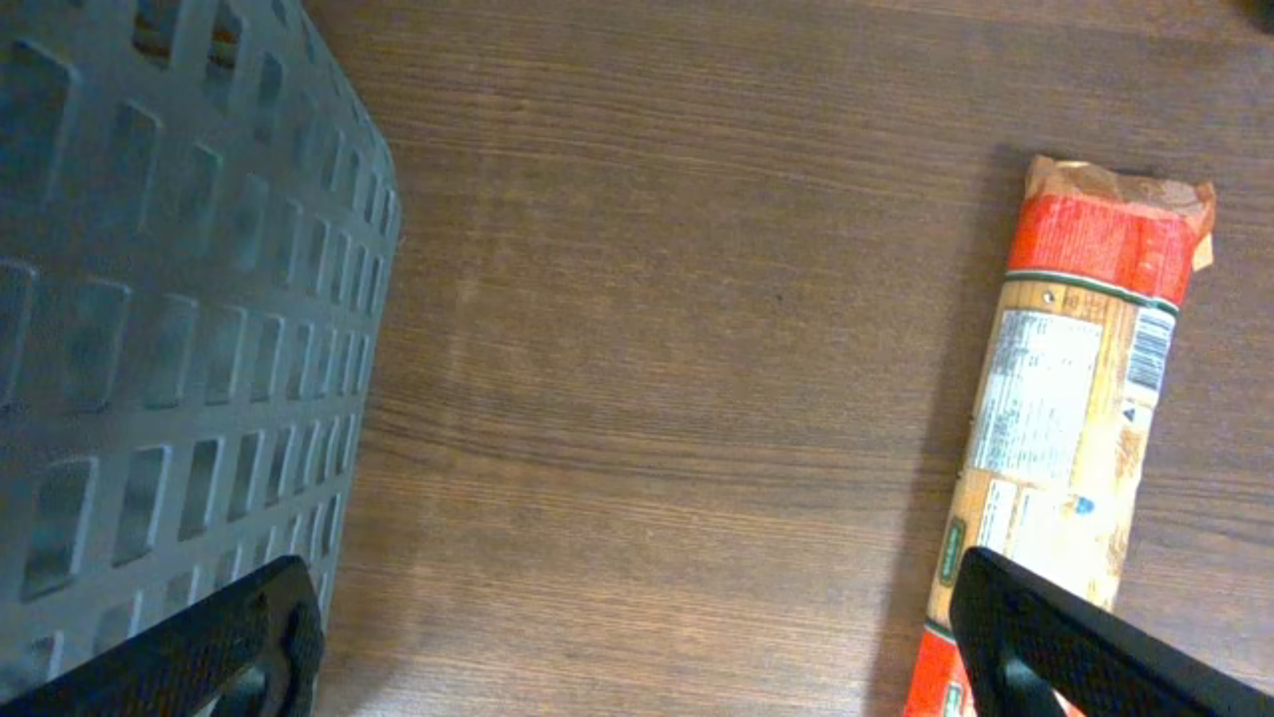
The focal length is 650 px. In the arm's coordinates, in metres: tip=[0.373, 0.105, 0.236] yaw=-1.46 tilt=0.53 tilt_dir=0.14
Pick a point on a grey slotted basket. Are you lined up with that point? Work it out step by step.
Grey slotted basket: pixel (202, 216)
Spot straight below the gripper: (644, 458)
Offset right in the image ≈ -0.123 m
Offset up in the image ≈ 0.078 m
Image right, in the arm's axes = (cos(yaw), sin(yaw)) = (cos(-1.46), sin(-1.46)) = (0.111, -0.994)
Image up, in the arm's axes = (-sin(yaw), cos(yaw)) = (0.994, 0.111)
Move = offset right · image right + offset up · image up = -0.123 · (0.111, -0.994) + 0.078 · (0.994, 0.111) = (0.064, 0.131) m
Target = tip + move = (0.373, 0.105) + (0.064, 0.131) = (0.437, 0.236) m
Length of the move = √(0.064² + 0.131²) = 0.146 m
Lined up (within 0.02 m)? 0.146 ≥ 0.02, so no
